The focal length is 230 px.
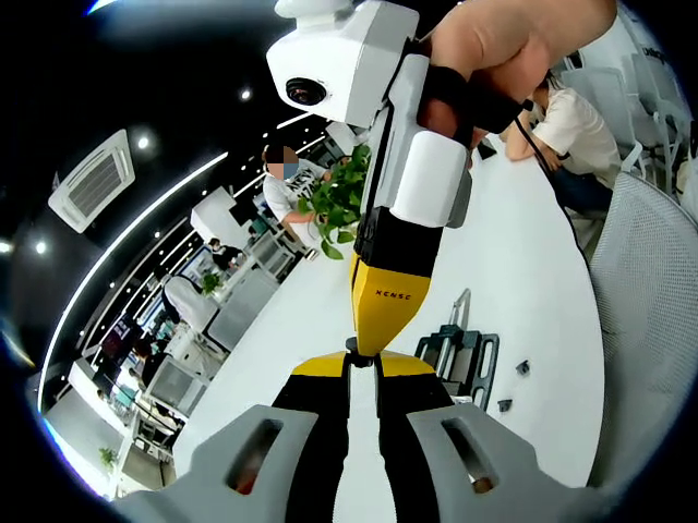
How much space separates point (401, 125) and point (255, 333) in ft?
3.280

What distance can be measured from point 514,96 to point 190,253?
6.012 metres

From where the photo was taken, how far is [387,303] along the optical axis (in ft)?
0.300

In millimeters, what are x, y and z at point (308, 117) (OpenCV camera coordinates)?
(-1247, -3506, 5049)

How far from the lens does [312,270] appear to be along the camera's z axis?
1018 millimetres

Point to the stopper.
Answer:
[352, 344]

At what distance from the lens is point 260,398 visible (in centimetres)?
50.1

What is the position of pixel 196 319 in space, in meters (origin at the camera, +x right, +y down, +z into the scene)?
(-1.535, 0.619, 1.769)

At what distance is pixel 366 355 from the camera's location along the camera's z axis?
0.350 ft

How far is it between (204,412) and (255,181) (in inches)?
231.87

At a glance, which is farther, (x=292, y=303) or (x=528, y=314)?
(x=292, y=303)

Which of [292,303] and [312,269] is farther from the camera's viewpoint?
[312,269]

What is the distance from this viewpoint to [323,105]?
0.114 m

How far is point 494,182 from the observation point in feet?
1.922

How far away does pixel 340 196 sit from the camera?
634 mm

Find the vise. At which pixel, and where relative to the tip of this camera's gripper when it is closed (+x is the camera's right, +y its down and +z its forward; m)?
(465, 359), offset (0.140, 0.079, 0.146)

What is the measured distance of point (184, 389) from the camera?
1.231m

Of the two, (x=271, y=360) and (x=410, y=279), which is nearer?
(x=410, y=279)

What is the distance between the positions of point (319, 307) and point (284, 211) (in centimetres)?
92.0
